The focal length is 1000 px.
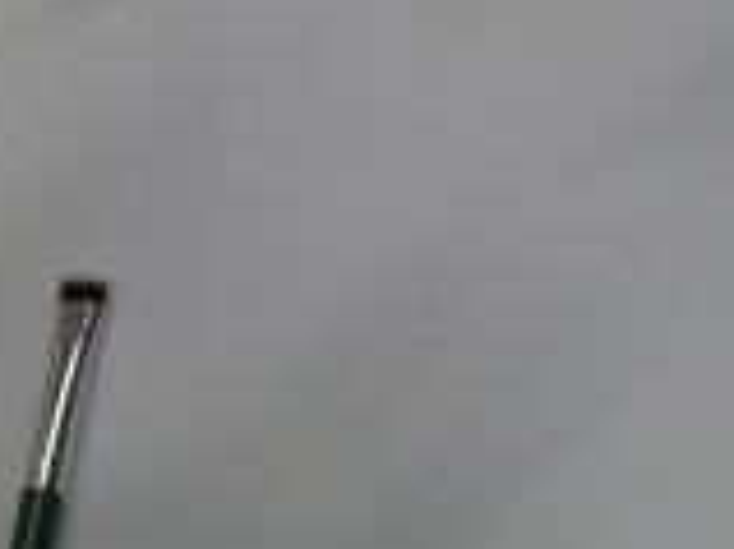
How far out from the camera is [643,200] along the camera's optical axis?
0.228m

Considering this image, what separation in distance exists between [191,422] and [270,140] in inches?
2.83

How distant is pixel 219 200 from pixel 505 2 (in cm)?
9.7

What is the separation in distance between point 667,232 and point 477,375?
0.056 metres

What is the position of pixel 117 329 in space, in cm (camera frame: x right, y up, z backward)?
(-5.2, -1.1, -20.6)

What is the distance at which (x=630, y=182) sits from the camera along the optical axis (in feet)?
0.757

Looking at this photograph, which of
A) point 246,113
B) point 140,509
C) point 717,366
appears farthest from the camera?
point 246,113

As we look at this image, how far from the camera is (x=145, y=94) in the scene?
0.240 metres

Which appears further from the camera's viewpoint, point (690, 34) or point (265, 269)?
point (690, 34)

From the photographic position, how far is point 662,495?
0.193 meters

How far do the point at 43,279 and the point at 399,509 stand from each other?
0.290 ft

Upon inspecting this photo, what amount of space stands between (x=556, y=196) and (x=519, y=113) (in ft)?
0.082

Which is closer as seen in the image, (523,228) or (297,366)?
(297,366)

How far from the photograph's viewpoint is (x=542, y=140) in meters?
0.236

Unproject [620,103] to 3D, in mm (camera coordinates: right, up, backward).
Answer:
(61, 42, -244)

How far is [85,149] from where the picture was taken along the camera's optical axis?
0.230m

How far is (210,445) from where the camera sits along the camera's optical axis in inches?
7.61

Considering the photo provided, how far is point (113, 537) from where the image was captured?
183 mm

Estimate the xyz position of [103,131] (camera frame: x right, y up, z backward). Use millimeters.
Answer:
(-63, 34, -233)

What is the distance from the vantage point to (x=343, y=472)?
192mm

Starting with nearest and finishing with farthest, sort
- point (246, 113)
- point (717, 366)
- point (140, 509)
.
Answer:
point (140, 509) → point (717, 366) → point (246, 113)

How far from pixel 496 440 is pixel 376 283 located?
0.134 feet

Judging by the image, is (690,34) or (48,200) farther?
(690,34)
